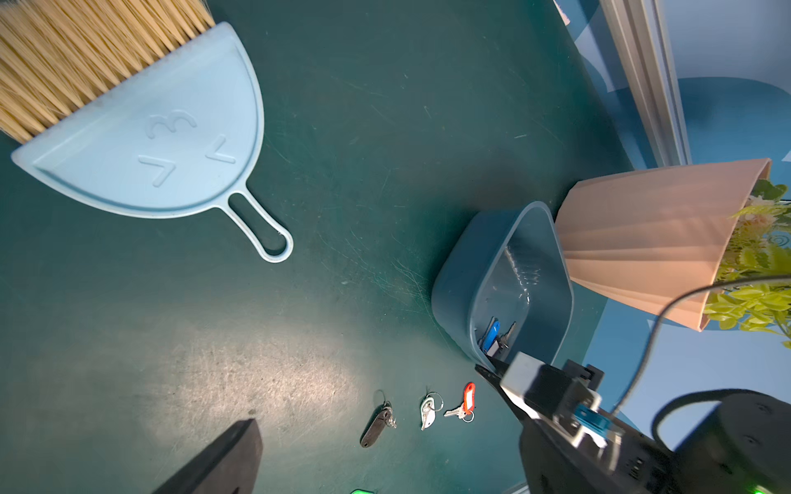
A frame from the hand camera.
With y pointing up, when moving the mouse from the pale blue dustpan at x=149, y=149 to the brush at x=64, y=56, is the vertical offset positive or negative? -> positive
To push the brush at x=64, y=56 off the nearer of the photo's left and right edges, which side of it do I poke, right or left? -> right
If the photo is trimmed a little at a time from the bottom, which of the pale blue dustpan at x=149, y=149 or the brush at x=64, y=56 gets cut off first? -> the pale blue dustpan
